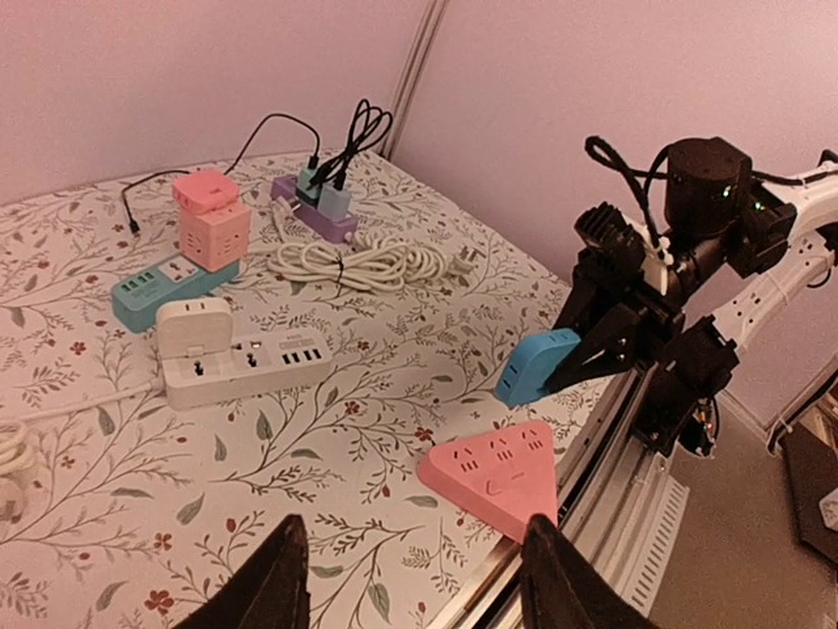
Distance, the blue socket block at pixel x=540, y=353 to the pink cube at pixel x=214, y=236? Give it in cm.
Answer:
33.1
